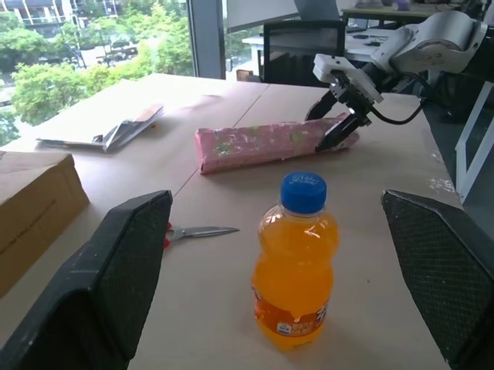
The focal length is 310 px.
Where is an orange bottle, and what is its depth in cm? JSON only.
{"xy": [294, 261], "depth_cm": 19.0}
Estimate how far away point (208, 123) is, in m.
0.633
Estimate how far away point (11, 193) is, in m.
0.306
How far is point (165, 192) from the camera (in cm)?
9.8
